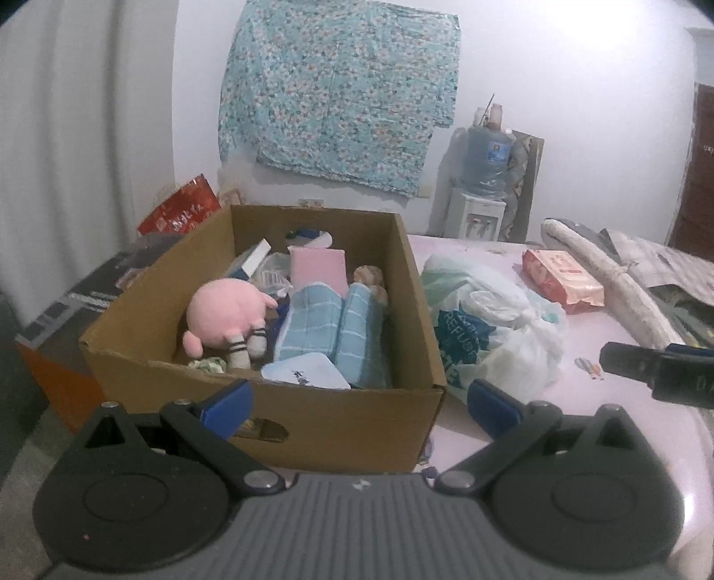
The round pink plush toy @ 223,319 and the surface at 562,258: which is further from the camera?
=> The surface at 562,258
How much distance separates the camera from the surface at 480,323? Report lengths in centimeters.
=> 28.3 cm
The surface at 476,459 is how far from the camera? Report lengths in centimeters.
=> 6.7 cm
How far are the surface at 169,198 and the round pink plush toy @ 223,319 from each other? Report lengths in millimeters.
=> 744 mm
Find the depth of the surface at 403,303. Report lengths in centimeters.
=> 30.9 cm
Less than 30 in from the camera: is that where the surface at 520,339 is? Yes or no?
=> Yes
